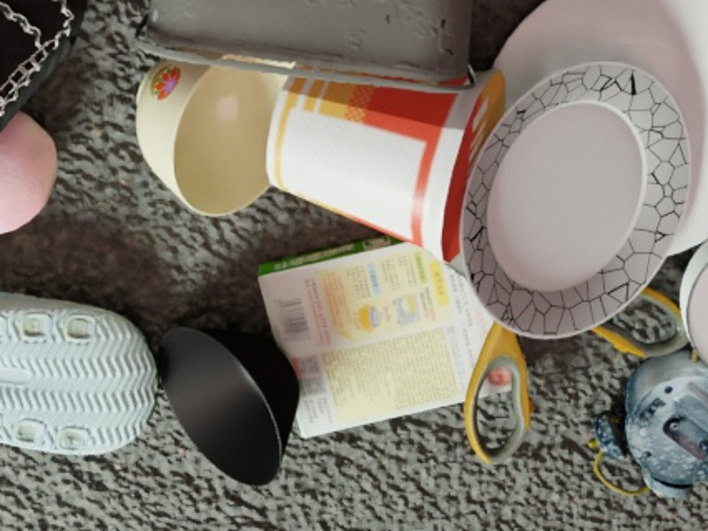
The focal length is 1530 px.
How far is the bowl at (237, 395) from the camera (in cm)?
105.1
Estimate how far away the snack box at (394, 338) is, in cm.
106.7
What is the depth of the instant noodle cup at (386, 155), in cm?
96.8
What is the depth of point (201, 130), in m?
0.943
